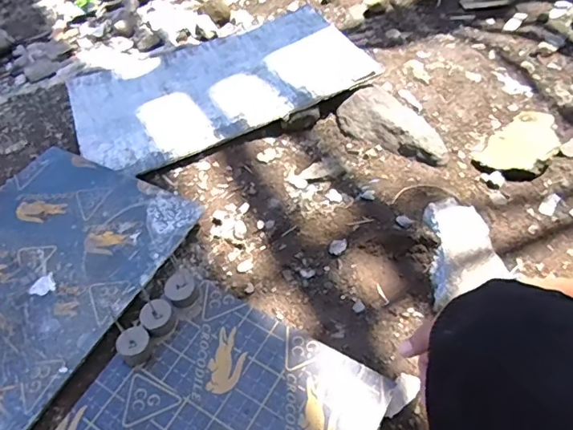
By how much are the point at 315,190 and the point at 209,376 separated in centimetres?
42.9

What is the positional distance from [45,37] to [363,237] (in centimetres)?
153.7

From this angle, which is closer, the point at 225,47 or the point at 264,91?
the point at 264,91

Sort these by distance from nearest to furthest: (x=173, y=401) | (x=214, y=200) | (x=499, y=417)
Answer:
1. (x=499, y=417)
2. (x=173, y=401)
3. (x=214, y=200)

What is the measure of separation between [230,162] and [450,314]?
2.468 feet

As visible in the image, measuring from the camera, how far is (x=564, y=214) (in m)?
1.035

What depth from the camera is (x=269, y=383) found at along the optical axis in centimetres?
76.0

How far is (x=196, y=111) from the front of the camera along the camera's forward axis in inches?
46.24

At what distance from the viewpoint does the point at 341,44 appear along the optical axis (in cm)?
122.0

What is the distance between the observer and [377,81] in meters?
1.252

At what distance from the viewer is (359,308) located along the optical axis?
0.862 m

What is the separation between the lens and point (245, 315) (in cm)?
83.0

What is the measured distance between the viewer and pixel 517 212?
1.008 m

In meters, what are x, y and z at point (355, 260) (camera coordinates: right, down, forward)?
(0.130, 0.085, 0.917)

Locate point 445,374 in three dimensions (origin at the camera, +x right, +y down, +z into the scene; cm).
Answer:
(12.9, 12.9, 39.6)

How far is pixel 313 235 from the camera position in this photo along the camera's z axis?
37.87 inches

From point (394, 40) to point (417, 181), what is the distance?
616 mm

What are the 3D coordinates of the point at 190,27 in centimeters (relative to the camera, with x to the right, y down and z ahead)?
(-31.2, -61.0, 158.9)

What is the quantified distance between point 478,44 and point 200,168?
2.876 ft

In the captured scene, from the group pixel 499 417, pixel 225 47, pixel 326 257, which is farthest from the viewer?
pixel 225 47

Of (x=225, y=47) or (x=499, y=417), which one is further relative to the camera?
(x=225, y=47)

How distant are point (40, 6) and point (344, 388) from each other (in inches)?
77.23

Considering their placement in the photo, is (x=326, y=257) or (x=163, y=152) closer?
(x=326, y=257)
